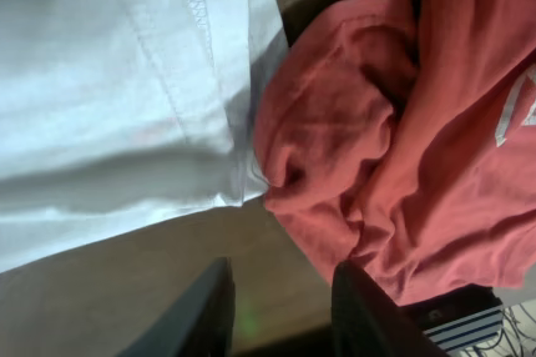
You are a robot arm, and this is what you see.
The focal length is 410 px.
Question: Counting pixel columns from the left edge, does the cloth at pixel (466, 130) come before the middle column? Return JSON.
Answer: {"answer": "no"}

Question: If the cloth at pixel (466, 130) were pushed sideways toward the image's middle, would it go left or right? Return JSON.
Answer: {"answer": "left"}

